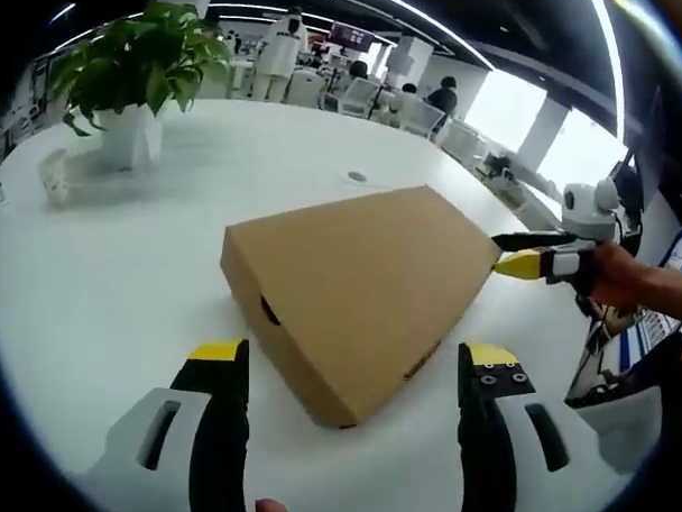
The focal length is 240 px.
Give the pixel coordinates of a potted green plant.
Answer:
[130, 85]

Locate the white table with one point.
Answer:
[114, 276]

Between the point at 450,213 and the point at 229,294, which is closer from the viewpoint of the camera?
the point at 229,294

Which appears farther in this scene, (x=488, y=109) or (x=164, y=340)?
(x=488, y=109)

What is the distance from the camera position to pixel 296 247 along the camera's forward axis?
167 millimetres

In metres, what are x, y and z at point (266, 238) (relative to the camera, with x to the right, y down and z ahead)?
(-0.053, -0.012, 0.163)

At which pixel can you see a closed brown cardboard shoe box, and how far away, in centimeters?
[361, 276], 16.7 centimeters

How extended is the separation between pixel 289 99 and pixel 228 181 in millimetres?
2894

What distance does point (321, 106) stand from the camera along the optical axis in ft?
8.703

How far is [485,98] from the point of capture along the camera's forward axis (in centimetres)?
396.1

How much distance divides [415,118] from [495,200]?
2444 millimetres

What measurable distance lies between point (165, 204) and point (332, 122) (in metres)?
0.656

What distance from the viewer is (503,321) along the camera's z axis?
1.018ft

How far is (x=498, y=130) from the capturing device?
3958 mm

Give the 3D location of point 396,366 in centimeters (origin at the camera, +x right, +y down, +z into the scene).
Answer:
(3.2, 6.5, 12.6)

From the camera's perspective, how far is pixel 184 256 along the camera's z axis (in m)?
0.228

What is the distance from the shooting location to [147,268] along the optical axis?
7.83 inches

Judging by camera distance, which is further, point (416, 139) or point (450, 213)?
point (416, 139)

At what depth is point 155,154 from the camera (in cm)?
32.9

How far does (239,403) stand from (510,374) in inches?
4.30
